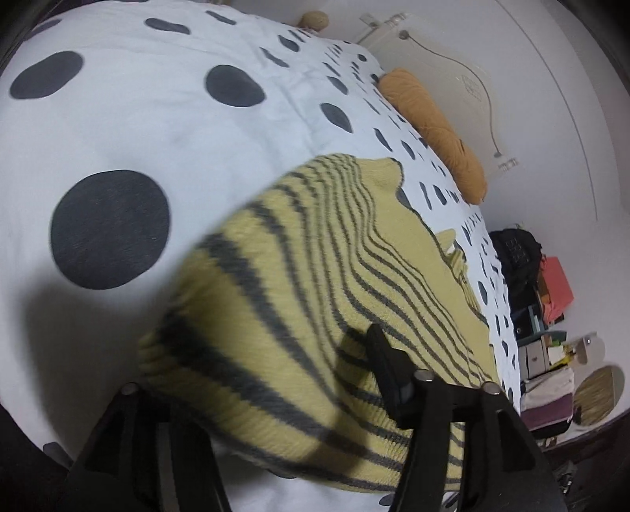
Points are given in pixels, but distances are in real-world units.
The estimated distance from point (313,192) to point (382,232) is 7.7 centimeters.
Point (382,232) sits 19.0 centimeters from the camera.
The camera's distance to point (454,138) comes out to 97.4 centimeters.
From the lens, point (304,253) is about 11.5 centimeters away.
Comparing how far point (502,188) and point (313,192) are from the camera, the farther is point (502,188).
Point (188,223) appears at a camera distance of 10.1 centimeters.
Straight-line distance, point (304,253) to point (353,197): 8.2 centimeters.
